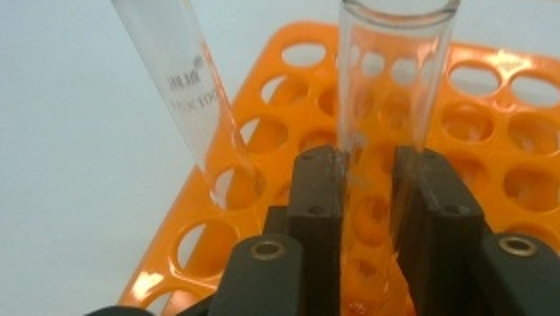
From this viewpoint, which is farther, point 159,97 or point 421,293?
point 159,97

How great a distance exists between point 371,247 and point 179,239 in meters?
0.067

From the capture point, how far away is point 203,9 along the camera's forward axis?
289 mm

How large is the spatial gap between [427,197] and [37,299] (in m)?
0.167

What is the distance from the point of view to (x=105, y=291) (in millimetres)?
177

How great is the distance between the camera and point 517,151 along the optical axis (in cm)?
13.3

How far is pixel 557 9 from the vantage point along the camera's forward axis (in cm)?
25.0

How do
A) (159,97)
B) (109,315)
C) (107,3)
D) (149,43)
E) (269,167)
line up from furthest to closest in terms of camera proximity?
(107,3)
(159,97)
(269,167)
(149,43)
(109,315)

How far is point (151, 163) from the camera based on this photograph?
0.215m

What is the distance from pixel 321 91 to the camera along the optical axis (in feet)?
0.535

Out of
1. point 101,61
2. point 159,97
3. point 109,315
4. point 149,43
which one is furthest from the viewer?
point 101,61

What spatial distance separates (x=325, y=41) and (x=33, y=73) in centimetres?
17.9

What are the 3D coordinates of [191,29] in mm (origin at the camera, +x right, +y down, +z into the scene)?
(-19, -28, 99)

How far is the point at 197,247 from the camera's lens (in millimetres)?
130

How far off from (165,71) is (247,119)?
0.058 m

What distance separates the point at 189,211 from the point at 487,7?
0.737 ft

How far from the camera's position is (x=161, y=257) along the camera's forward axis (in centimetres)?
12.9

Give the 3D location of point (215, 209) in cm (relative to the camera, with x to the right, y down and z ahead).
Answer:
(-1.9, 1.6, 13.6)

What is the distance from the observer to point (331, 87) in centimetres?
16.5

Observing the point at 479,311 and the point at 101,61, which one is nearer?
the point at 479,311

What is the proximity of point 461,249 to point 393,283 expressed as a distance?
0.088 ft

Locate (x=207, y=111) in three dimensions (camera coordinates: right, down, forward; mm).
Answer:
(-18, -12, 113)

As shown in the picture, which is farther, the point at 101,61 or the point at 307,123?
the point at 101,61
